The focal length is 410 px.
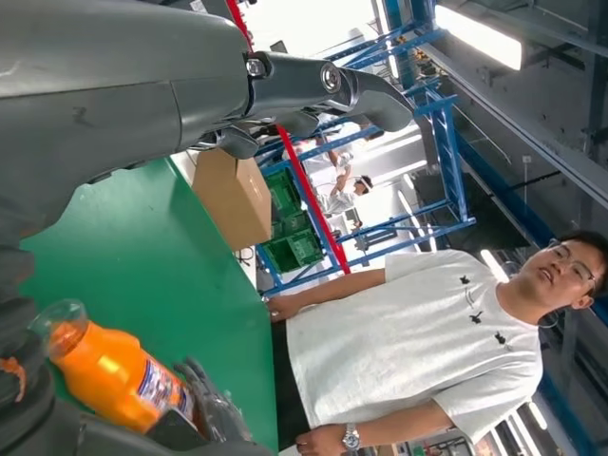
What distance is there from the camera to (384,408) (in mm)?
983

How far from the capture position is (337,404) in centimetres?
98.6

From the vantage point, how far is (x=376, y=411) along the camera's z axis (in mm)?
985

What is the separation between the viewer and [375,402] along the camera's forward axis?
3.196 ft

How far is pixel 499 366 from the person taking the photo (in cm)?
96.0

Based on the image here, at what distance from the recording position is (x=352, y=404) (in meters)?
0.980
